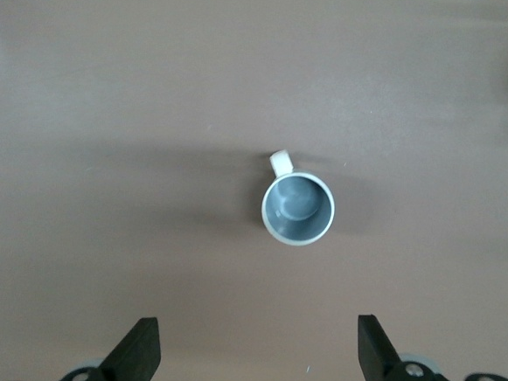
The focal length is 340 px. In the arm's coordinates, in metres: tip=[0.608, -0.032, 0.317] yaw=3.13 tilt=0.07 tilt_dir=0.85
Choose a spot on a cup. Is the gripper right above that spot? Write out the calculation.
Cup: pixel (298, 201)
Where the gripper would land: (282, 203)
Offset right in the picture ≈ 0.022 m
Offset up in the picture ≈ 0.002 m
Picture right, in the arm's axes = (cos(yaw), sin(yaw)) = (cos(3.13), sin(3.13)) = (-1.000, 0.012)
Picture up, in the arm's axes = (-sin(yaw), cos(yaw)) = (-0.012, -1.000)
Move = offset right × picture right + offset up × picture up = 0.022 × (-1.000, 0.012) + 0.002 × (-0.012, -1.000) = (-0.022, -0.002) m
New position = tip + move = (0.608, -0.032) + (-0.022, -0.002) = (0.586, -0.034) m
Length of the move = √((-0.022)² + (-0.002)²) = 0.022 m
Lined up (within 0.02 m)? 0.022 ≥ 0.02, so no
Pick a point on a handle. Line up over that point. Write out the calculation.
Handle: pixel (281, 161)
Where the gripper would land: (282, 203)
Offset right in the picture ≈ -0.001 m
Offset up in the picture ≈ 0.058 m
Picture right, in the arm's axes = (cos(yaw), sin(yaw)) = (cos(3.13), sin(3.13)) = (-1.000, 0.012)
Picture up, in the arm's axes = (-sin(yaw), cos(yaw)) = (-0.012, -1.000)
Move = offset right × picture right + offset up × picture up = -0.001 × (-1.000, 0.012) + 0.058 × (-0.012, -1.000) = (0.000, -0.058) m
New position = tip + move = (0.608, -0.032) + (0.000, -0.058) = (0.608, -0.090) m
Length of the move = √(0.000² + (-0.058)²) = 0.058 m
Lined up already (within 0.02 m)? 0.058 ≥ 0.02, so no
